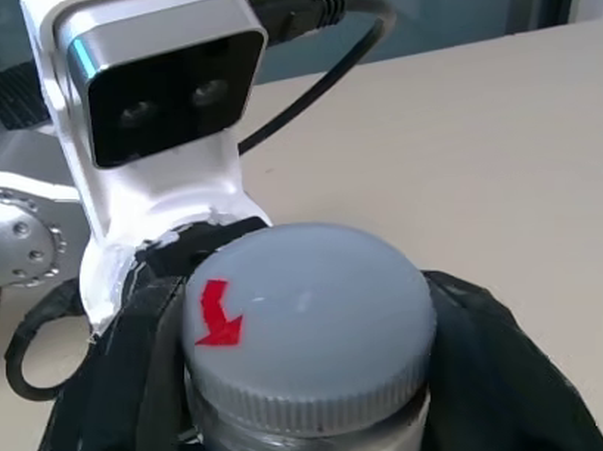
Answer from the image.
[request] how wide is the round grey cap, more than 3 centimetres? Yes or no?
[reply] yes
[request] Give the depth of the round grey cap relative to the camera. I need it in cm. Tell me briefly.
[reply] Roughly 11.1 centimetres from the viewpoint.
